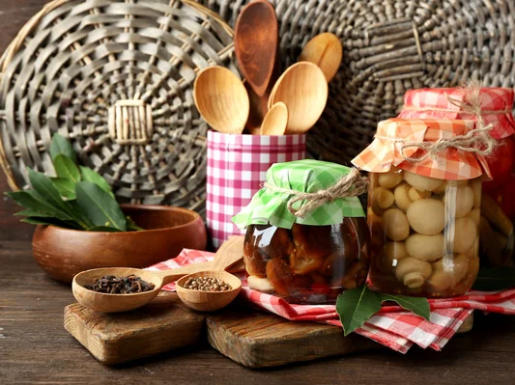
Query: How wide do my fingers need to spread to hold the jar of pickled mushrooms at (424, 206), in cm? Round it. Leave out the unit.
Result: 9
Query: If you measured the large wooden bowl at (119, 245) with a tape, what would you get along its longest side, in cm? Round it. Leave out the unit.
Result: 16
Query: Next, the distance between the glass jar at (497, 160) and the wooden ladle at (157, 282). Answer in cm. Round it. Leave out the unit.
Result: 32
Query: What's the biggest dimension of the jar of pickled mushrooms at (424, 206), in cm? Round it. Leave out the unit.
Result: 14
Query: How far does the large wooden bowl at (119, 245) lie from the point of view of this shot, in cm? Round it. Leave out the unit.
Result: 86
